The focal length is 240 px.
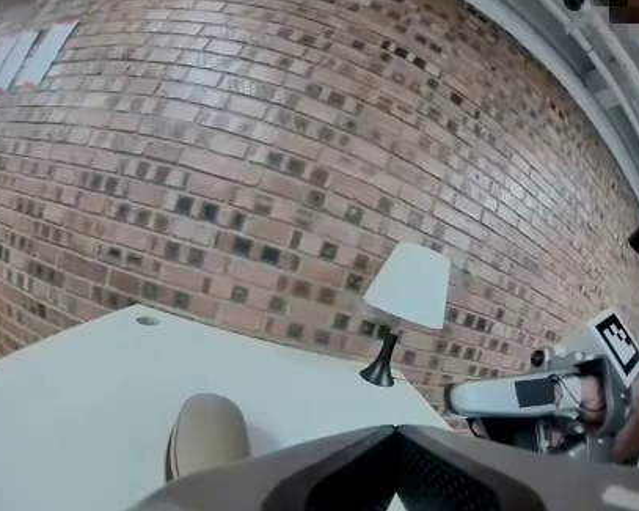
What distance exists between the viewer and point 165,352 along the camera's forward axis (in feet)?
1.414

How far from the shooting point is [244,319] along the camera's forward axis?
25.11 inches

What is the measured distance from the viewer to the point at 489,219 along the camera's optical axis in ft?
2.229

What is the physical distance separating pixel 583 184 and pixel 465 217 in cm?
82.4

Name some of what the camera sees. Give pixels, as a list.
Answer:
- rounded case [204,439]

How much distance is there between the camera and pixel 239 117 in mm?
643

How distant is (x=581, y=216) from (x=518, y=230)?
0.506 metres

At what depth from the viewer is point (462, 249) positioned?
67.2cm

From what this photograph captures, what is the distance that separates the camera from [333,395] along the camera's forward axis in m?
0.445

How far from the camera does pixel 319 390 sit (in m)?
0.452

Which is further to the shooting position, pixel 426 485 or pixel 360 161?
pixel 360 161

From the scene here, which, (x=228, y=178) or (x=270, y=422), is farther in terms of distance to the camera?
(x=228, y=178)

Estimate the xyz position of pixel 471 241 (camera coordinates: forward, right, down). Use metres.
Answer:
(0.674, 0.489, -0.063)

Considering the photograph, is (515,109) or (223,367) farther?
(515,109)

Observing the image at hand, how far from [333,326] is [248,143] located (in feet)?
1.800

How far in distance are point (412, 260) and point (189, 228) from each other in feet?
1.879

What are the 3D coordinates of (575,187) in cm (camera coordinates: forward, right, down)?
(70.9, 114.4, -39.5)

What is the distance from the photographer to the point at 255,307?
64.0cm
